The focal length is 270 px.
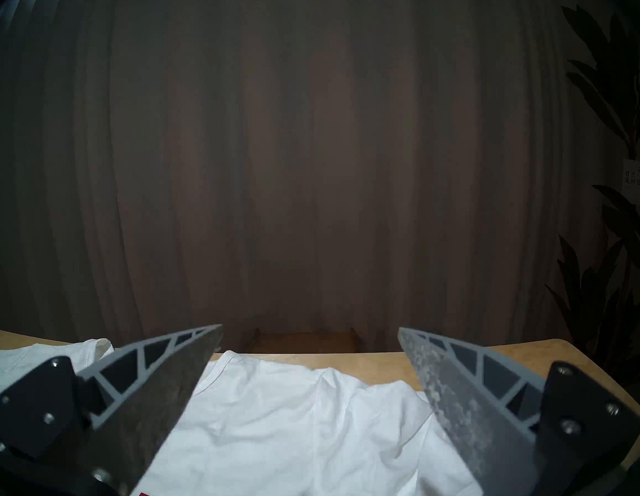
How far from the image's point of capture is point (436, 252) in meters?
0.926

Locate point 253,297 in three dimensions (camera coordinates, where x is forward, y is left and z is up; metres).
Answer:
(0.979, 0.244, -0.181)

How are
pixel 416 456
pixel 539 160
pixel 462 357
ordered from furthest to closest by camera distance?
pixel 539 160, pixel 416 456, pixel 462 357

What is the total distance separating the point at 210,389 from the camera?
0.279 meters

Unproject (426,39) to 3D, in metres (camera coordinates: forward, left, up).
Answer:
(0.754, -0.333, 0.649)

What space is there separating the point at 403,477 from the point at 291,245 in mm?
798

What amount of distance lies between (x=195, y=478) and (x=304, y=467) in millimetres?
89

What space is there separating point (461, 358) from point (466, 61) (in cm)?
102.1

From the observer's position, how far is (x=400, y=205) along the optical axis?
88.4 centimetres

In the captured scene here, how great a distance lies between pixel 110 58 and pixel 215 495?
1.228m

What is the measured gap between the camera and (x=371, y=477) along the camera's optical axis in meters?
0.177

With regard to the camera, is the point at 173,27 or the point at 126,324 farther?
the point at 126,324

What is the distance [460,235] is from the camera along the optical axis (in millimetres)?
907

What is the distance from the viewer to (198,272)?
3.103ft

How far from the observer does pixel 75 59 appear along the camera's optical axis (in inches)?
28.46

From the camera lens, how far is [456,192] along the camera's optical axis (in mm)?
871

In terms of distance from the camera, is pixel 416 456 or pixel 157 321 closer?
pixel 416 456

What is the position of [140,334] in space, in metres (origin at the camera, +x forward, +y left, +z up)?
(0.988, 0.719, -0.347)

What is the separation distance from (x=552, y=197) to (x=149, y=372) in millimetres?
1217

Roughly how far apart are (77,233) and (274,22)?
102.1cm

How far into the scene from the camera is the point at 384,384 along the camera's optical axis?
0.868ft

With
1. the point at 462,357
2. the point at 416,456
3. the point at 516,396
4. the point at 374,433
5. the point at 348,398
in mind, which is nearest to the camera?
the point at 516,396

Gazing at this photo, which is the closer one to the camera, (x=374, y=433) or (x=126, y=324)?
(x=374, y=433)
